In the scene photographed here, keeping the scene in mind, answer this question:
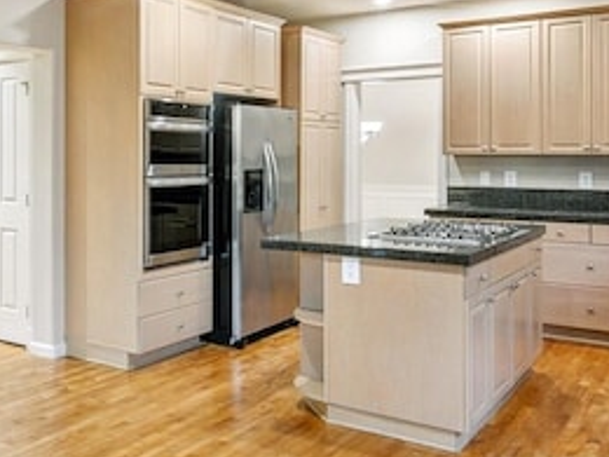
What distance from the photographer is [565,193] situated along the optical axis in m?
6.71

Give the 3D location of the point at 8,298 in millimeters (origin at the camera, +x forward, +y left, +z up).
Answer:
(5431, 2055, -487)

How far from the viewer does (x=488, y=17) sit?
680 centimetres

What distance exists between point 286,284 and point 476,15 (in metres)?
2.71

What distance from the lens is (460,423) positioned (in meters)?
3.70

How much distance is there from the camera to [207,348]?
18.5ft

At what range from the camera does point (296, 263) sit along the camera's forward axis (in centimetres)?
637

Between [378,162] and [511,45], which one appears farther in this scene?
[378,162]

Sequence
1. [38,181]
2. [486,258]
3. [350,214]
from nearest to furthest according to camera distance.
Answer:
[486,258] → [38,181] → [350,214]

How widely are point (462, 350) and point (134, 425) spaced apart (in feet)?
5.18

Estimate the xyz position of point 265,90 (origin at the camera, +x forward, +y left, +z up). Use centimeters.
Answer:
(614, 31, 102)

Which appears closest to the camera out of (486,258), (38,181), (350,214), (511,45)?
(486,258)

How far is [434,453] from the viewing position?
3.73m

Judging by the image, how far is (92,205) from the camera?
5.10 m

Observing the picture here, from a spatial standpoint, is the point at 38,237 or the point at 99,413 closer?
the point at 99,413

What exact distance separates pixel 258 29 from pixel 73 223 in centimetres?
202

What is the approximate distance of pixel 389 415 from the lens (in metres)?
3.87

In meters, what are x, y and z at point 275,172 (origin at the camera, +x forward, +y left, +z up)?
(5.94, 0.23, 0.40)

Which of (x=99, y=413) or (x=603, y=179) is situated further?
(x=603, y=179)

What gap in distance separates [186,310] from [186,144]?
110 cm

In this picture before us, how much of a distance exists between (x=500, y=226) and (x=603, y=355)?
5.23 ft

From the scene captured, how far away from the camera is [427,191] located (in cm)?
743

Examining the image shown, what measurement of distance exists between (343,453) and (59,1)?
3.31 m
